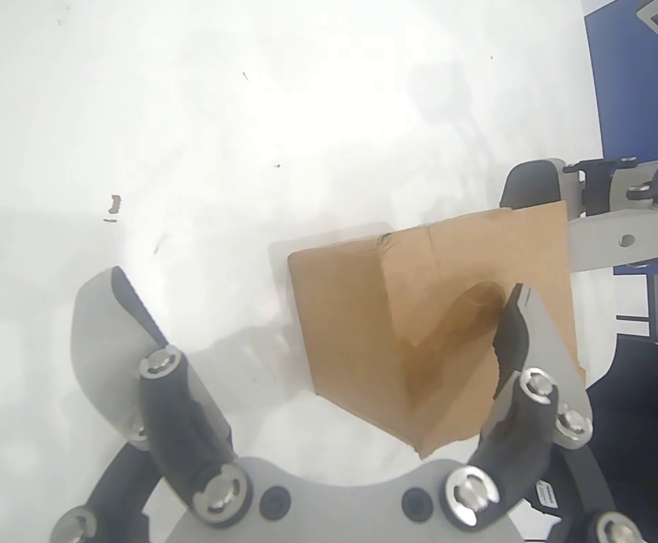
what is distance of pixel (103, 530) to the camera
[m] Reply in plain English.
It's roughly 0.067m from the lens.

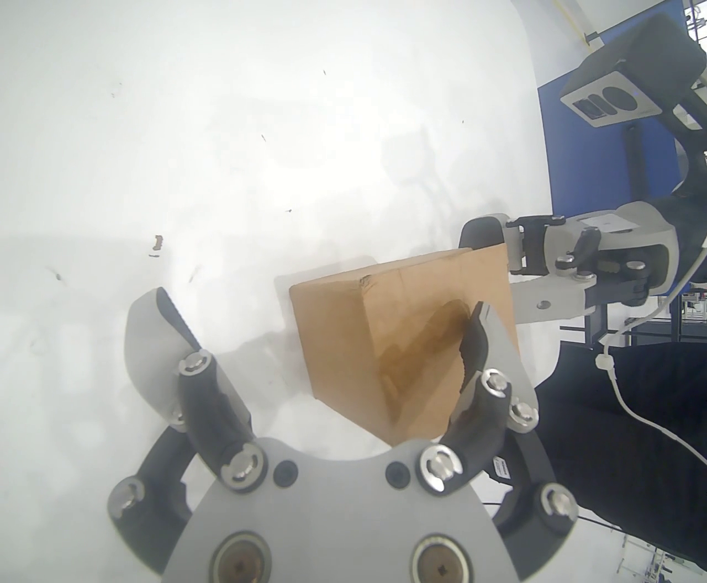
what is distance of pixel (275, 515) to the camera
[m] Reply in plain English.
It's roughly 0.051m from the lens.

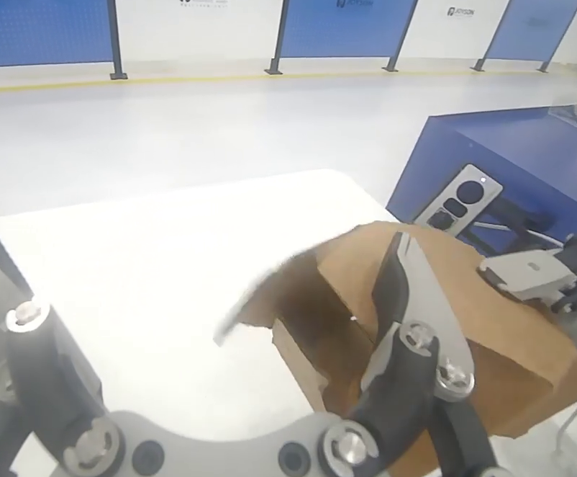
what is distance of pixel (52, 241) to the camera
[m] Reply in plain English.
It's roughly 0.466m from the lens.

